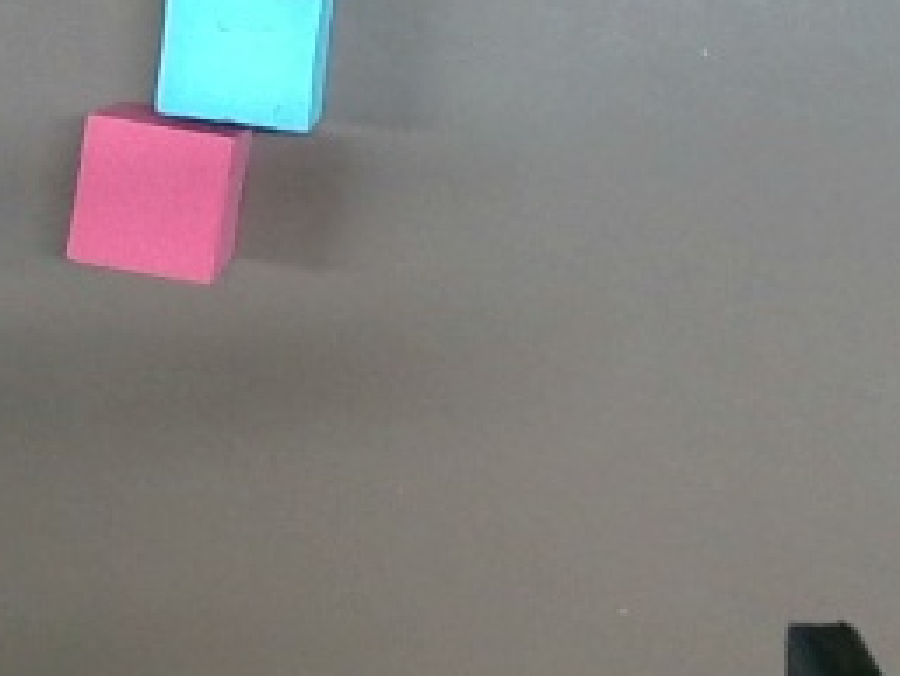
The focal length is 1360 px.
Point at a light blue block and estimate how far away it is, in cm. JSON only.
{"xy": [243, 40], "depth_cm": 53.1}
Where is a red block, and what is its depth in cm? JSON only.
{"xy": [159, 180], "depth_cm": 53.6}
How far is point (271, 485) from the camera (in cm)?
61.1
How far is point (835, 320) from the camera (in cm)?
60.5
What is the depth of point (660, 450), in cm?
61.1
